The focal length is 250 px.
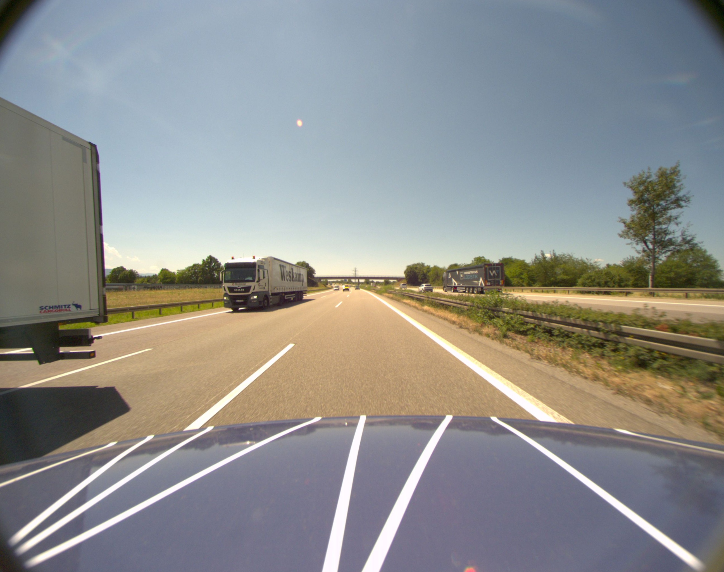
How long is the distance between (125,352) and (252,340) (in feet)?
10.6

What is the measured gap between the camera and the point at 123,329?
37.7 ft

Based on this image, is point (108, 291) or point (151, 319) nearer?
point (108, 291)

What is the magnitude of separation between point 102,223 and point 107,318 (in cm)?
165

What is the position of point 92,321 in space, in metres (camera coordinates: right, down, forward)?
(-4.45, 0.53, 4.17)

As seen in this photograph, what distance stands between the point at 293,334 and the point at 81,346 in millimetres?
5257

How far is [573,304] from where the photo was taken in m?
17.3

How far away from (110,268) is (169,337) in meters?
5.69

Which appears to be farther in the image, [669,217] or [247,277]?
[669,217]

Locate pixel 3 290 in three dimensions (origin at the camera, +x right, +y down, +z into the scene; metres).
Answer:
(-4.52, 0.02, 3.19)

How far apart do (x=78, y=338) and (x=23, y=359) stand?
3.75 feet

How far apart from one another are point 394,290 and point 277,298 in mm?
16987

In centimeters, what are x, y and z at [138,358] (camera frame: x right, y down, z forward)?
(-567, 176, 642)

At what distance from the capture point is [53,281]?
3702 mm

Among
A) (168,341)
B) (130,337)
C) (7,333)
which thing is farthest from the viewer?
(130,337)

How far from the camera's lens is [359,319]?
39.8 ft

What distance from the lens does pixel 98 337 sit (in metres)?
4.43

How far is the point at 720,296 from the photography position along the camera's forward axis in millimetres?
17387

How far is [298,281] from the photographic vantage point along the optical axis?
94.0ft

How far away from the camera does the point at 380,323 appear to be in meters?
10.7

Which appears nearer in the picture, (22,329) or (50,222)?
(22,329)

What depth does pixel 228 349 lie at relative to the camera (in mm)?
7124

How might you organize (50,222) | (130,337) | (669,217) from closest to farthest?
(50,222) → (130,337) → (669,217)
